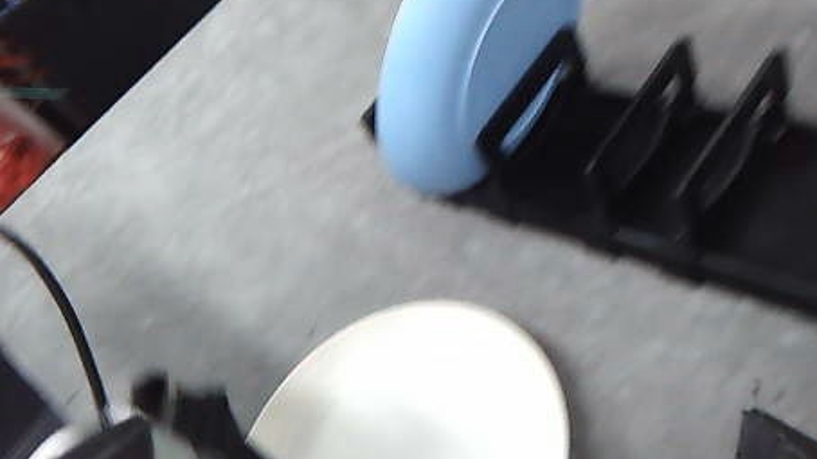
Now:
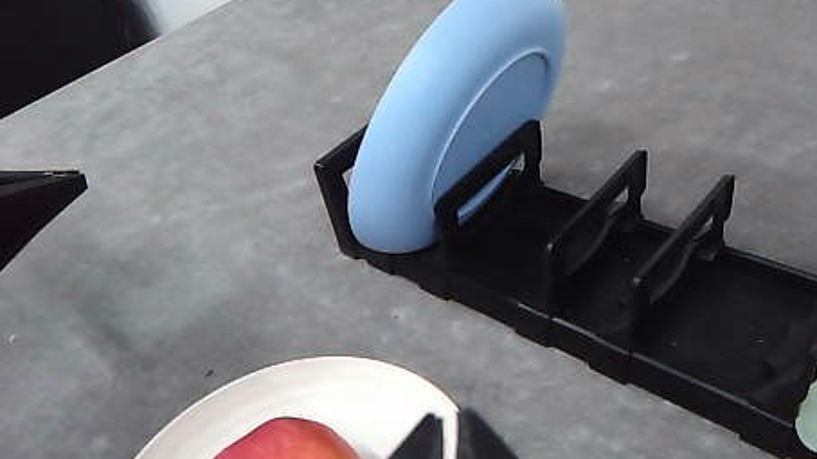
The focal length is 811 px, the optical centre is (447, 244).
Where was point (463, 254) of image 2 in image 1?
[522, 179]
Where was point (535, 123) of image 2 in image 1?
[566, 31]
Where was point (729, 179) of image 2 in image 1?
[778, 53]
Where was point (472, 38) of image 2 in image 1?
out of view
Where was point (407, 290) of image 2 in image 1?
[476, 223]
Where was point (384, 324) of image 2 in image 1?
[458, 262]
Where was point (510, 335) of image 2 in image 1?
[579, 254]
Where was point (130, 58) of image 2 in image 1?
[202, 27]
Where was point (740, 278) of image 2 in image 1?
[814, 151]
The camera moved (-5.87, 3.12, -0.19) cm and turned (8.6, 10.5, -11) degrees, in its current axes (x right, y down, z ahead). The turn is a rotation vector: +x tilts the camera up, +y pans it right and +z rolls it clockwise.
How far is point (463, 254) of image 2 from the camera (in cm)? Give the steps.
In image 1: (522, 179)
Lens distortion: small
With the camera's turn undone = (522, 179) rotated by (-8.6, -10.5, 11) degrees = (373, 302)
Disparity in x = 373 - 463 = -90 px
Pixels from centre = 373 - 447 = -74 px
Depth = (focal length * move right - pixels from centre * move ahead) / disparity = (811 * (-5.87) - (-74) * (-0.19)) / (-90) = (-4760.57 - 14.06) / (-90) = -4774.63 / (-90) = 53.1 cm
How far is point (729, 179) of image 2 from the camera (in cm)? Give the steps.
In image 1: (778, 53)
Lens distortion: small
With the camera's turn undone = (778, 53) rotated by (-8.6, -10.5, 11) degrees = (628, 232)
Disparity in x = 628 - 729 = -101 px
Pixels from centre = 628 - 447 = 181 px
Depth = (focal length * move right - pixels from centre * move ahead) / disparity = (811 * (-5.87) - 181 * (-0.19)) / (-101) = (-4760.57 - (-34.39)) / (-101) = -4726.18 / (-101) = 46.8 cm
